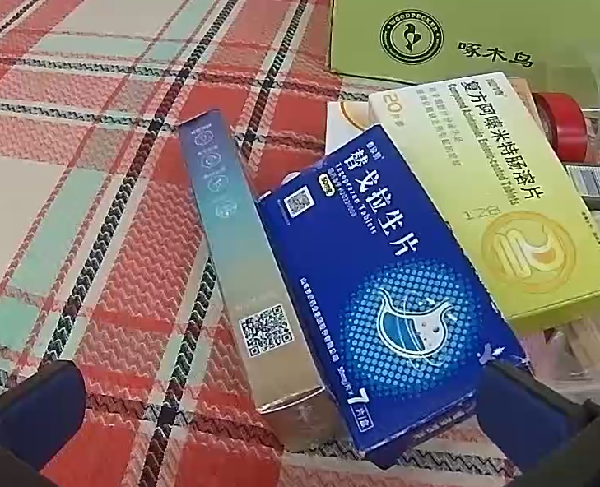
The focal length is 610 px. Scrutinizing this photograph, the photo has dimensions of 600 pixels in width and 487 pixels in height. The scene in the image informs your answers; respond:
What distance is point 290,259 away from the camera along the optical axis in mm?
208

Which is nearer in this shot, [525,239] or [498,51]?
[525,239]

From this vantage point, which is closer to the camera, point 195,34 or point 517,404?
point 517,404

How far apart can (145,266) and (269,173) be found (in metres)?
0.079

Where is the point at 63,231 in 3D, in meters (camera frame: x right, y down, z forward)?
(-0.105, -0.005, 0.258)

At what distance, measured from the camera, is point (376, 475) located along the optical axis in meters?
0.192

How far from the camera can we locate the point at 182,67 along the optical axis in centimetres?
35.1

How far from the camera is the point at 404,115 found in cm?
24.9

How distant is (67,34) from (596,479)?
40.1 centimetres

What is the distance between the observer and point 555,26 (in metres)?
0.307

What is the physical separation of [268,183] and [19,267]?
12.2 centimetres

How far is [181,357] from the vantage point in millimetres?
222

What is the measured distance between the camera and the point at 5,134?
30.0 cm

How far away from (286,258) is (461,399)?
3.00 inches

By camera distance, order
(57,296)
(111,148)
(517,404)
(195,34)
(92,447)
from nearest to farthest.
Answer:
(517,404)
(92,447)
(57,296)
(111,148)
(195,34)

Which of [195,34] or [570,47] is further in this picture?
[195,34]

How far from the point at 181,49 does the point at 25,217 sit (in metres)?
0.160

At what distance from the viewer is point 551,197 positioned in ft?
0.718

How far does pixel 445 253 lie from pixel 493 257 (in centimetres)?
2.6

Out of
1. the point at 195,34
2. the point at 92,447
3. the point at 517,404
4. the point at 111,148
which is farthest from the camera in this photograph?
the point at 195,34

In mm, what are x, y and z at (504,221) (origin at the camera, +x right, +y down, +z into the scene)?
(75, -7, 214)

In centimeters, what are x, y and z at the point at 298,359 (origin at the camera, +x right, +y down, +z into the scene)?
(0.0, 3.4, 17.9)

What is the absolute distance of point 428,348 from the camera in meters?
0.176
